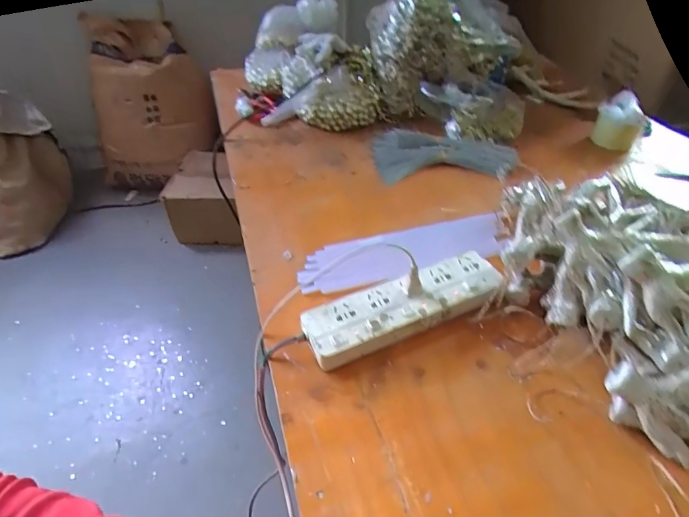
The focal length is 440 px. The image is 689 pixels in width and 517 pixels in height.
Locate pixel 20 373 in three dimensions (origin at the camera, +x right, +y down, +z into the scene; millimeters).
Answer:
(-904, 321, 1216)

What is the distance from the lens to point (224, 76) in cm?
102.3

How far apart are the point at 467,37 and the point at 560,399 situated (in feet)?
2.429

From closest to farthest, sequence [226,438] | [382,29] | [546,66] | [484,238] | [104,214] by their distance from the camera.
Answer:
[484,238] → [382,29] → [226,438] → [546,66] → [104,214]

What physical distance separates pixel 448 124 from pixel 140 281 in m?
1.149

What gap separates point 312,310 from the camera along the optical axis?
0.503 meters

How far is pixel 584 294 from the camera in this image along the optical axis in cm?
45.2

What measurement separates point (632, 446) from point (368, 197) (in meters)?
0.493

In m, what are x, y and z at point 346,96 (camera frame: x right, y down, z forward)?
(0.004, -0.347, 0.932)

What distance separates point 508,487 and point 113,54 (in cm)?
212.0

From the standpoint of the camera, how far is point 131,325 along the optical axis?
1.329 metres

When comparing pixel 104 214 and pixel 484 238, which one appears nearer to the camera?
pixel 484 238

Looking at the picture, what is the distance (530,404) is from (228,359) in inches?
35.92

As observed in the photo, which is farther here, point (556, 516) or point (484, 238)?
point (484, 238)

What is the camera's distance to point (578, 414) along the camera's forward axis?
1.427 ft

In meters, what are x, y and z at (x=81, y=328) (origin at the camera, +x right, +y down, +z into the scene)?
(-0.798, 0.213, 1.322)

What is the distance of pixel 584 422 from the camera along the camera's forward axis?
1.407 feet

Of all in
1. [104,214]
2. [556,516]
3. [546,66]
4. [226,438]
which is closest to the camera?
[556,516]

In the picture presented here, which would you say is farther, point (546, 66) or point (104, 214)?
point (104, 214)

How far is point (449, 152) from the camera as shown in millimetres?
835

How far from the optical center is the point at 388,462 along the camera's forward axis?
0.405 meters

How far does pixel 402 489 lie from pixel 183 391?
89.3 centimetres

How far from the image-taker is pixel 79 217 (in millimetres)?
1693
